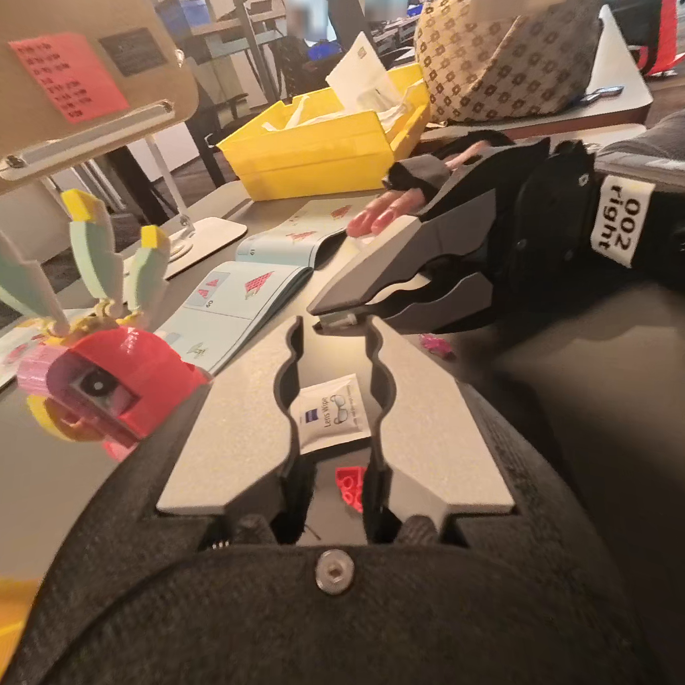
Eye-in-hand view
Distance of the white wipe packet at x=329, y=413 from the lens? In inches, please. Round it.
8in.

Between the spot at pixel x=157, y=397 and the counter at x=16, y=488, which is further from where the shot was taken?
The counter at x=16, y=488.

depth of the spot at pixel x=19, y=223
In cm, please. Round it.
302cm.

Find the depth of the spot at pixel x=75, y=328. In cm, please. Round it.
10cm.

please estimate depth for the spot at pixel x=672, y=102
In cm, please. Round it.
216cm.

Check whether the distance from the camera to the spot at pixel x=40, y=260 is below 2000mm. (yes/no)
No.

